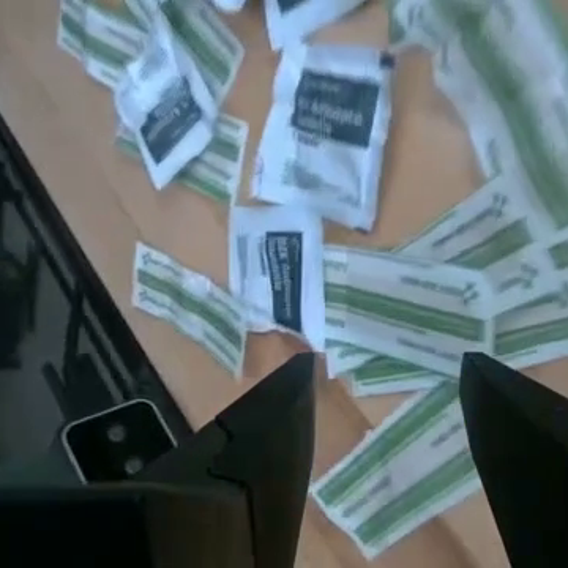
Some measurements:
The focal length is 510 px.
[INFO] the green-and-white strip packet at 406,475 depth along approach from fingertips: 4 cm
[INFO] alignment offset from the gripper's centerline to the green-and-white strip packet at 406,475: 1 cm to the right; 7 cm down
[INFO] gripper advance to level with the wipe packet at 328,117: 8 cm
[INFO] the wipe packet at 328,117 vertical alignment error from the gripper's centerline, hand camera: 5 cm up
